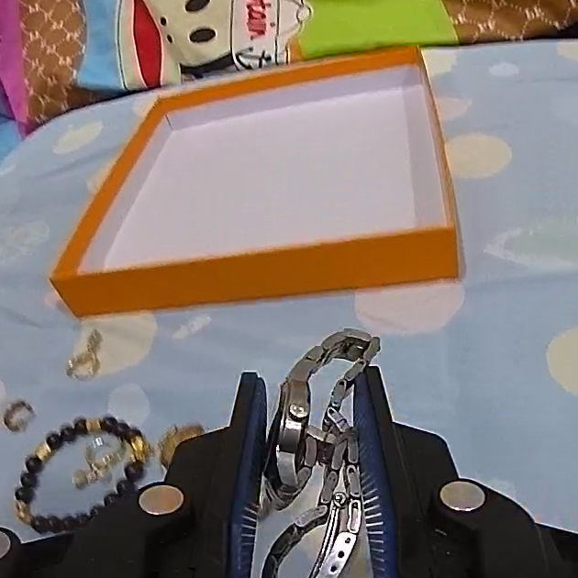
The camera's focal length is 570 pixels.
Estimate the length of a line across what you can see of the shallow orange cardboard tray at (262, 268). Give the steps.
Actual size ≈ 21.6 cm
Edges: (90, 200), (447, 162)
Size in the image = √((447 − 90)² + (200 − 162)²) = 359 px
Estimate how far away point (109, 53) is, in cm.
59.2
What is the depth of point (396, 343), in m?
0.236
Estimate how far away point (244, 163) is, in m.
0.377
